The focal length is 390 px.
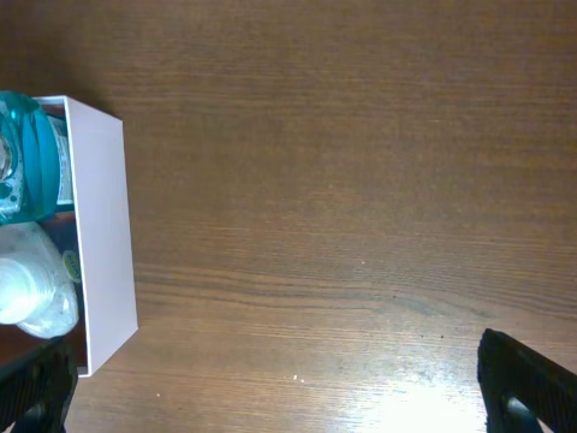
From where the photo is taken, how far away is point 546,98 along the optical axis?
0.346 m

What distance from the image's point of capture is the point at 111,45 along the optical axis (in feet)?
1.086

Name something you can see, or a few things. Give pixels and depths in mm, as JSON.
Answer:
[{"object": "container", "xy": [103, 229], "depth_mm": 287}]

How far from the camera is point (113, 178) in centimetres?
30.8

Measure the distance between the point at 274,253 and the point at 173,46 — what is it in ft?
0.662

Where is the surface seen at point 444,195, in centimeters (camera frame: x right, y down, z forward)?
(13.5, -1.8, 34.9)

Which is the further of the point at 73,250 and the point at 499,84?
the point at 499,84

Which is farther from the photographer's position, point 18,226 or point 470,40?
point 470,40

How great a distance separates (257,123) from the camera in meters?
0.340

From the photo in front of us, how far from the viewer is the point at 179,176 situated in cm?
34.1

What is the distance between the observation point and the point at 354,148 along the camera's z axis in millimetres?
344

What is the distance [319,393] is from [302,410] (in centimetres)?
2.3

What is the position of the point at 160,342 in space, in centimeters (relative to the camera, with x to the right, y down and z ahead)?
(-11.8, 11.6, 35.2)

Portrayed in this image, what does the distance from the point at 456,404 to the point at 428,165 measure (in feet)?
0.717

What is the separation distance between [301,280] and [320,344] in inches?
2.41

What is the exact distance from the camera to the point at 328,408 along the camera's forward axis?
361 mm

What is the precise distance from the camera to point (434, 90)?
1.124ft
